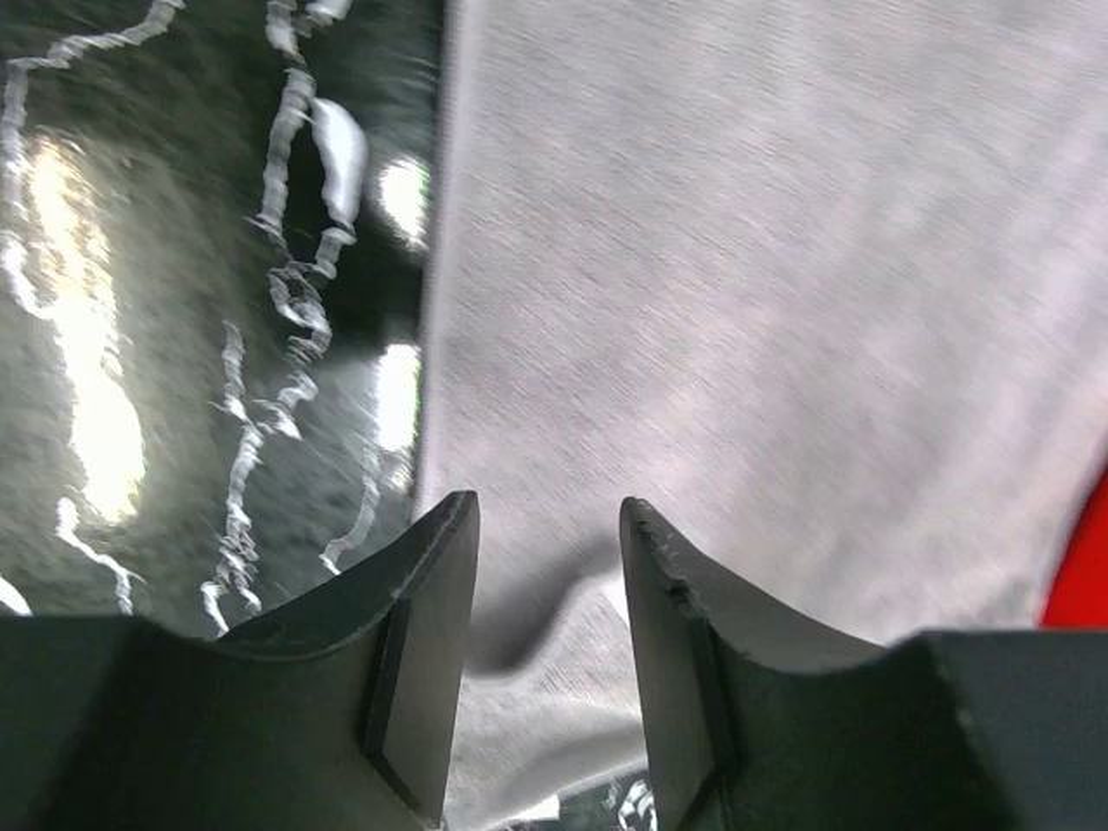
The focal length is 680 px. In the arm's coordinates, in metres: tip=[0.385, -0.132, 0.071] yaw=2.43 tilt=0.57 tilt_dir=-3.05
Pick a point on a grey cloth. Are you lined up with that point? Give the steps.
Grey cloth: at (771, 284)
Where the gripper would land: (467, 404)
Offset right in the picture ≈ 0.103 m
Offset up in the picture ≈ 0.026 m
Picture right, in the arm's axes = (cos(yaw), sin(yaw)) = (cos(2.43), sin(2.43)) = (-0.757, 0.653)
Picture up, in the arm's axes = (-sin(yaw), cos(yaw)) = (-0.653, -0.757)
Move = offset right × picture right + offset up × picture up = 0.103 × (-0.757, 0.653) + 0.026 × (-0.653, -0.757) = (-0.095, 0.048) m
Goal = tip + move = (0.385, -0.132) + (-0.095, 0.048) = (0.290, -0.084) m
Length of the move = √((-0.095)² + 0.048²) = 0.106 m
Lined up (within 0.02 m)? 0.106 ≥ 0.02, so no
